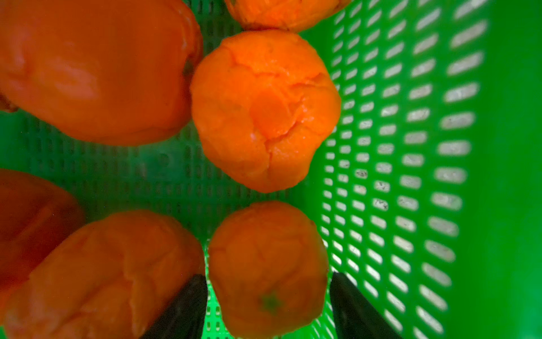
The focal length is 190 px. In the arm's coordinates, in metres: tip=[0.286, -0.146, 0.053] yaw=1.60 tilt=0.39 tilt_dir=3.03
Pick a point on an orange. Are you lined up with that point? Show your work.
Orange: pixel (268, 270)
Spot straight below the gripper: (268, 278)
Error right in the image ≈ -0.001 m
Error up in the image ≈ 0.010 m
Image right, in the arm's axes = (cos(yaw), sin(yaw)) = (cos(1.60), sin(1.60)) = (-0.029, 1.000)
Image up, in the arm's axes = (-sin(yaw), cos(yaw)) = (-1.000, -0.029)
Move = error right × image right + error up × image up = -0.001 × (-0.029, 1.000) + 0.010 × (-1.000, -0.029) = (-0.010, -0.001) m
New position = tip + move = (0.286, -0.146) + (-0.010, -0.001) = (0.276, -0.147) m
Length of the move = √((-0.010)² + (-0.001)²) = 0.010 m
Lined up (within 0.02 m)? 0.010 < 0.02, so yes
